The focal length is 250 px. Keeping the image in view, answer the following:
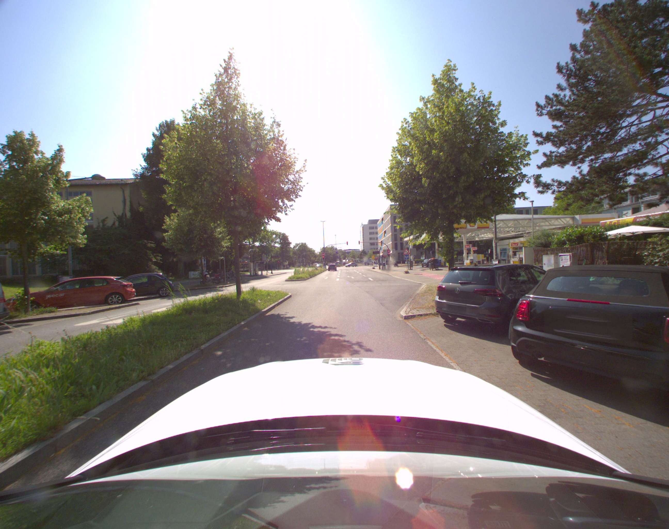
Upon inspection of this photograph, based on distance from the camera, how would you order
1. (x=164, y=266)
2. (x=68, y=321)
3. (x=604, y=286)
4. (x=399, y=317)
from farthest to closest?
(x=164, y=266) > (x=68, y=321) > (x=399, y=317) > (x=604, y=286)

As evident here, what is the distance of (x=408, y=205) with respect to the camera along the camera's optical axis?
32.2ft

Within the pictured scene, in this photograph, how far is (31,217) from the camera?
910 centimetres

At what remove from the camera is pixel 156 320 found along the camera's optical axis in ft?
19.4

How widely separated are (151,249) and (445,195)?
36.4 m

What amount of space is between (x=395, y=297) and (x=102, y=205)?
3937 centimetres

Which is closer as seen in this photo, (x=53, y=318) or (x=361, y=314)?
(x=361, y=314)

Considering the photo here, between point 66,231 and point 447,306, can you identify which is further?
point 66,231

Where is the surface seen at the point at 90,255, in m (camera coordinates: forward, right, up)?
(26.15, -26.02, 0.76)

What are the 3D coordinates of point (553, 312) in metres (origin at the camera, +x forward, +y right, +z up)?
(3.10, 2.65, -0.60)

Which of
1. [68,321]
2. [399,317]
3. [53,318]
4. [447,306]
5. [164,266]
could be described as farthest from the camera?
[164,266]

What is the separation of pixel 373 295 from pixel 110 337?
9.25 metres

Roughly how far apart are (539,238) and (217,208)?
21.2m

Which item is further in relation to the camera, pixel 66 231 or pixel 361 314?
pixel 66 231

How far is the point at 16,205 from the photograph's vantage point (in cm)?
847

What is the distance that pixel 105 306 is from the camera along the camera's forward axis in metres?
10.8

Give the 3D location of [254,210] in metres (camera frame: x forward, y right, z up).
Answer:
(8.16, -2.76, 1.69)

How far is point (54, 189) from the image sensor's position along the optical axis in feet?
28.9

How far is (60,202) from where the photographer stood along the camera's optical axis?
30.3ft

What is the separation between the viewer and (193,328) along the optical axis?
5.24m

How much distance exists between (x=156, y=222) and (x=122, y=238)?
12.6 feet

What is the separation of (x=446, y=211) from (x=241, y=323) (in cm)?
710

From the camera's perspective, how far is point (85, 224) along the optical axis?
1004 centimetres
